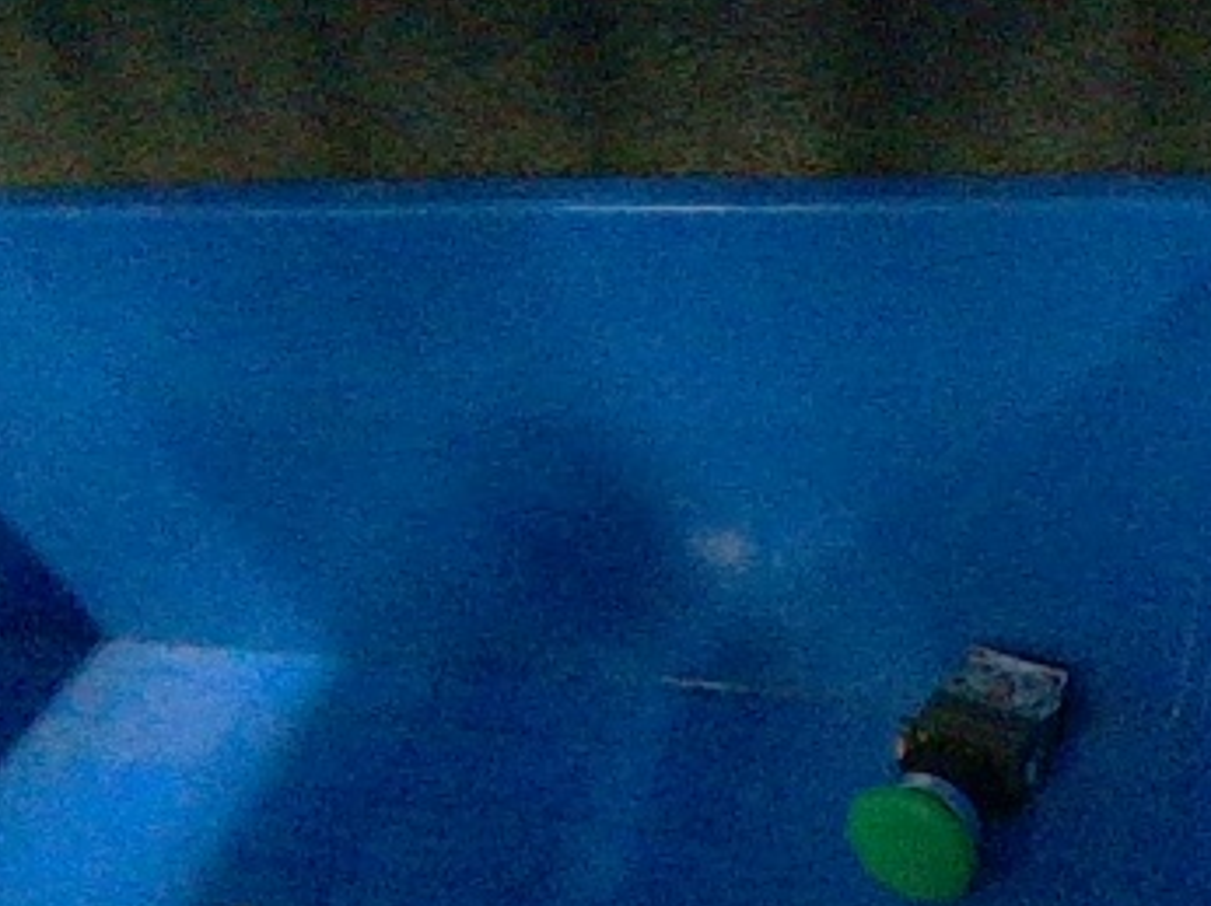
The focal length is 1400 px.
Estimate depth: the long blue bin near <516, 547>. approx. 42 cm
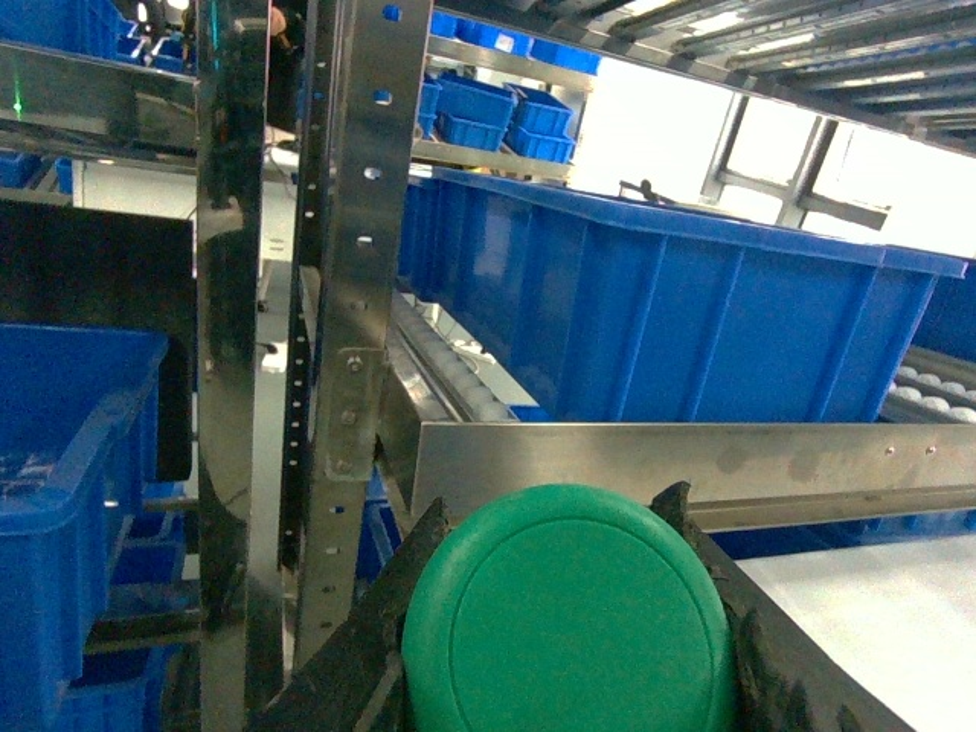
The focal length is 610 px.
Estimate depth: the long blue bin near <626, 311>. approx. 40 cm
